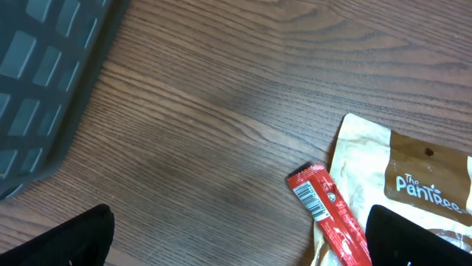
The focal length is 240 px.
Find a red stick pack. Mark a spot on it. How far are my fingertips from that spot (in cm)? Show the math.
Where the fingertips would meet: pixel (234, 218), depth ≈ 9.5 cm
Red stick pack: pixel (312, 185), depth ≈ 20.6 cm
Ahead = object depth - fingertip depth = 20.6 - 9.5 = 11.1 cm
Right of the fingertips ≈ 6.6 cm
Down from the fingertips ≈ 1.0 cm
Total distance = sqrt(ahead^2 + right^2 + down^2) = sqrt(11.1^2 + 6.6^2 + 1.0^2) = 13.0 cm
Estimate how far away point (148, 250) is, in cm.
22.0
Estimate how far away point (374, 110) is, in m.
0.221
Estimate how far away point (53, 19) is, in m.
0.143
